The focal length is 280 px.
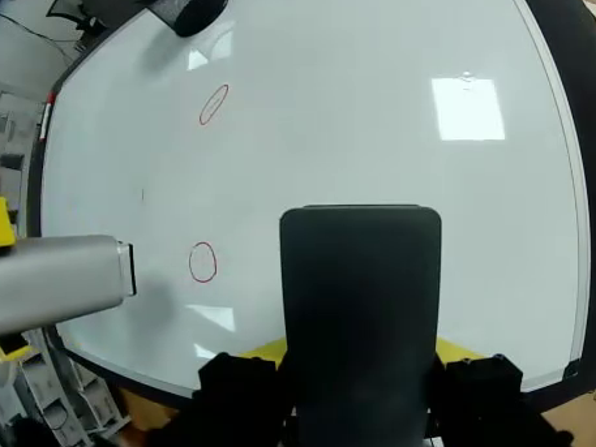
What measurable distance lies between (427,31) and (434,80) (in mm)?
58

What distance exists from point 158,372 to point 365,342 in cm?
33.4

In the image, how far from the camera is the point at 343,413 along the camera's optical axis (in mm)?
80

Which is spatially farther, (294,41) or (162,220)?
(162,220)

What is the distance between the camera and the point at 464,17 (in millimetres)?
176

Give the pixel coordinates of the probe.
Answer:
(31,287)

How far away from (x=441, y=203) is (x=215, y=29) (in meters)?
0.314

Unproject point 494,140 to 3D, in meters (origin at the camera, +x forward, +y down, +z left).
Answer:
(0.175, -0.072, -0.156)

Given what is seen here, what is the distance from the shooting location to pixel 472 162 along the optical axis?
18.1 cm

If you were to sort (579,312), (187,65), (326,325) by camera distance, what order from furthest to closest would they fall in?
(187,65), (579,312), (326,325)

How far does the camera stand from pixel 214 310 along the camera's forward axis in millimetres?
253

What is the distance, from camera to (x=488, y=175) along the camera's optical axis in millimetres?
177

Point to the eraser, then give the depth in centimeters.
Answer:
(360, 329), 7.9 centimeters

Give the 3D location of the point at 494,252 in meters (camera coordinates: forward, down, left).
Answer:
(0.176, 0.022, -0.154)

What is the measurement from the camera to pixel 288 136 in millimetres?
227

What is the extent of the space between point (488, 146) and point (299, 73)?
0.177 meters

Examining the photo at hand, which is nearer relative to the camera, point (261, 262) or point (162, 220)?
point (261, 262)

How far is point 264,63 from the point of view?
0.776 feet

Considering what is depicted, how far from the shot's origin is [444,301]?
0.189 metres
